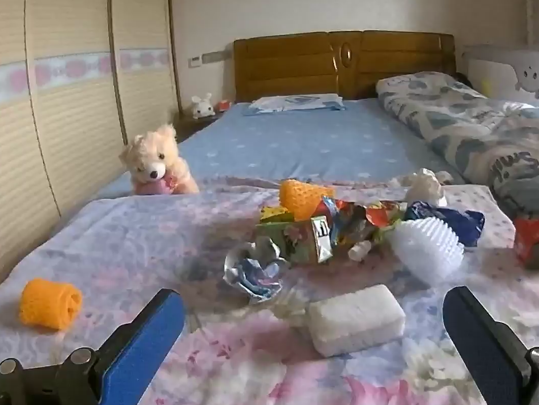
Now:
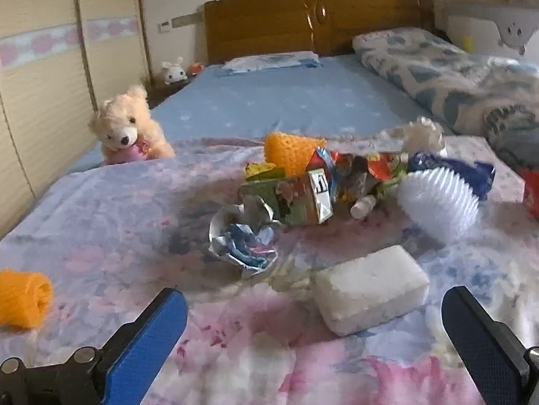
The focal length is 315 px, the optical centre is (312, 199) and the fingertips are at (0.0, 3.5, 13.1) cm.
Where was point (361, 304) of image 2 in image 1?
[343, 330]
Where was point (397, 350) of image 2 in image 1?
[372, 372]
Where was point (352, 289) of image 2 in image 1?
[338, 318]
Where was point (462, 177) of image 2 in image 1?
[450, 226]
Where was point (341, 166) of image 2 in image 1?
[343, 213]
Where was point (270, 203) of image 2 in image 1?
[277, 243]
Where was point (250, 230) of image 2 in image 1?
[259, 264]
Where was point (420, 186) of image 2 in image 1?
[411, 234]
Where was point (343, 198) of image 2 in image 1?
[343, 242]
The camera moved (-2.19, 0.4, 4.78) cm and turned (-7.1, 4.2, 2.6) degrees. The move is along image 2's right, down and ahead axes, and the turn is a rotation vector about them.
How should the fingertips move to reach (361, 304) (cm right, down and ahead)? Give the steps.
Same point in image 1: (343, 330)
Lens distortion: small
Without the rotation = (343, 330) rotated by (7.1, -4.2, -2.6) degrees = (324, 285)
Shift in x = 324 - 361 = -37 px
Pixels from centre = 324 - 312 = 12 px
Depth = (focal length * move right - pixels from centre * move ahead) / shift = (315 * (-2.19) - 12 * 4.78) / (-37) = (-689.85 - 57.36) / (-37) = -747.21 / (-37) = 20.2 cm
Right of the camera ~ 3.3 cm
Down from the camera ~ 7.0 cm
Offset = (right, down, depth) - fingertips = (3.3, 7.0, 20.2) - (0.0, 3.5, 13.1) = (3.3, 3.5, 7.1) cm
Between the fingers? no
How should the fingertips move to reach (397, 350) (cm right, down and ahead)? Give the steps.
Same point in image 1: (372, 372)
Lens distortion: noticeable, but triangulation still works here
Without the rotation = (372, 372) rotated by (7.1, -4.2, -2.6) degrees = (352, 320)
Shift in x = 352 - 397 = -45 px
Pixels from centre = 352 - 312 = 40 px
Depth = (focal length * move right - pixels from centre * move ahead) / shift = (315 * (-2.19) - 40 * 4.78) / (-45) = (-689.85 - 191.2) / (-45) = -881.05 / (-45) = 19.6 cm
Right of the camera ~ 5.9 cm
Down from the camera ~ 10.5 cm
Offset = (right, down, depth) - fingertips = (5.9, 10.5, 19.6) - (0.0, 3.5, 13.1) = (5.9, 7.0, 6.5) cm
Between the fingers? no
